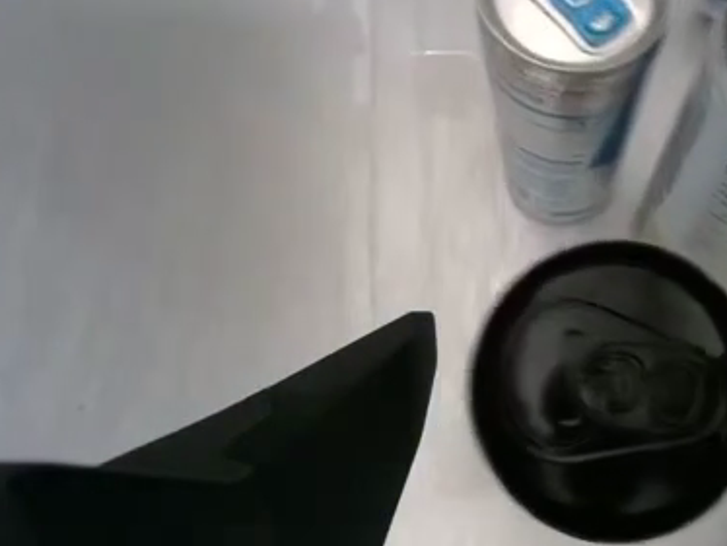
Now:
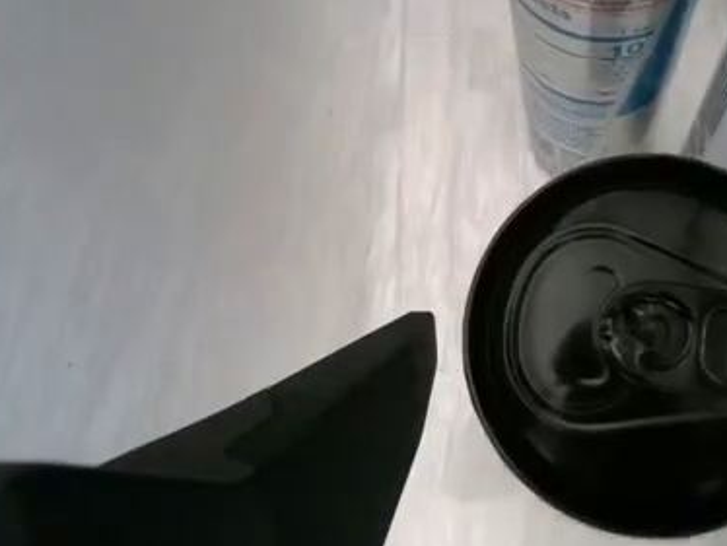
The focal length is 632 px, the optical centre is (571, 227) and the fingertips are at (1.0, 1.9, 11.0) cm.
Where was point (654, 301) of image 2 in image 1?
[617, 358]
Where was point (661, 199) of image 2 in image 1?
[622, 273]
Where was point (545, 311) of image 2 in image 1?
[531, 366]
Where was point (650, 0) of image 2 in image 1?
[610, 90]
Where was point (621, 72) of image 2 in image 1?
[588, 140]
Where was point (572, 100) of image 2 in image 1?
[547, 160]
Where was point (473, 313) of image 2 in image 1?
[476, 369]
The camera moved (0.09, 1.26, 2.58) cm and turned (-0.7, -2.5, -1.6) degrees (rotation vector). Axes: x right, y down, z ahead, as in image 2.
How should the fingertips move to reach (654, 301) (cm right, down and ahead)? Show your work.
Same point in image 1: (617, 358)
Lens distortion: small
Without the rotation = (617, 358) rotated by (0.7, 2.5, 1.6) degrees = (641, 352)
Parallax in y = 352 - 301 = 51 px
Pixels from centre = 352 - 227 = 125 px
Depth = (focal length * move down - pixels from centre * move ahead) / parallax = (632 * 1.26 - 125 * 2.58) / 51 = (796.32 - 322.5) / 51 = 473.82 / 51 = 9.3 cm
Right of the camera = (x - centre x) * depth / focal length = (654 - 571) * 9.3 / 632 = 1.2 cm
Down from the camera = (y - centre y) * depth / focal length = (301 - 227) * 9.3 / 632 = 1.1 cm
Offset = (right, down, depth) - fingertips = (1.2, 1.1, 9.3) - (1.0, 1.9, 11.0) = (0.2, -0.8, -1.7) cm
Between the fingers? maybe
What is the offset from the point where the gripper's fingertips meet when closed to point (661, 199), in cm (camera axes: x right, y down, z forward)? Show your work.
Same point in image 1: (622, 273)
Lens distortion: small
Without the rotation = (622, 273) rotated by (0.7, 2.5, 1.6) degrees = (649, 267)
Parallax in y = 267 - 199 = 68 px
Pixels from centre = 267 - 227 = 40 px
Depth = (focal length * move down - pixels from centre * move ahead) / parallax = (632 * 1.26 - 40 * 2.58) / 68 = (796.32 - 103.2) / 68 = 693.12 / 68 = 10.2 cm
Right of the camera = (x - centre x) * depth / focal length = (661 - 571) * 10.2 / 632 = 1.5 cm
Down from the camera = (y - centre y) * depth / focal length = (199 - 227) * 10.2 / 632 = -0.5 cm
Offset = (right, down, depth) - fingertips = (1.5, -0.5, 10.2) - (1.0, 1.9, 11.0) = (0.5, -2.4, -0.8) cm
Between the fingers? no
